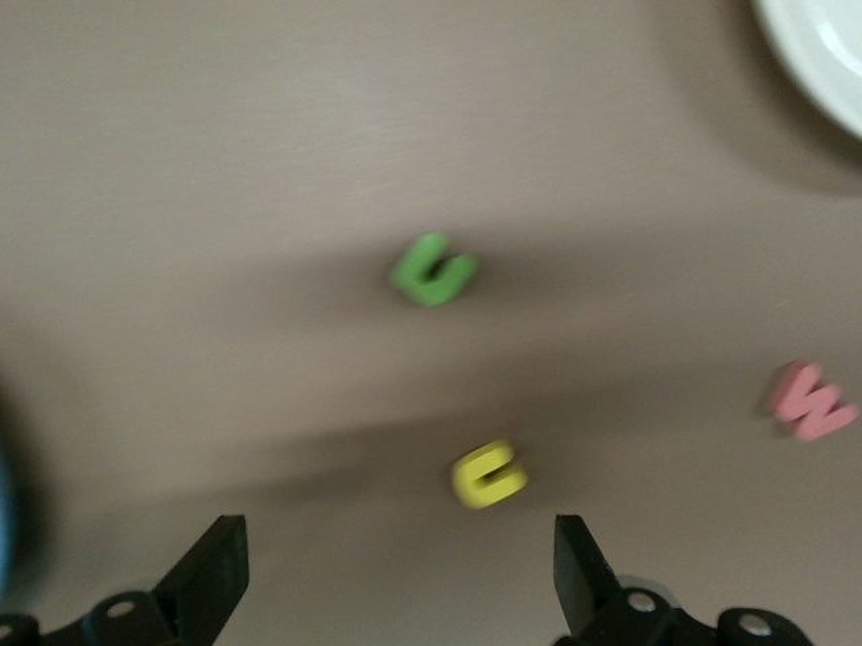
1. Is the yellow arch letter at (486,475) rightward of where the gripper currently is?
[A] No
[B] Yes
[B]
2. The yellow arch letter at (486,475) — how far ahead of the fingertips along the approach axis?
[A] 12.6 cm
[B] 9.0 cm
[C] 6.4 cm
[C]
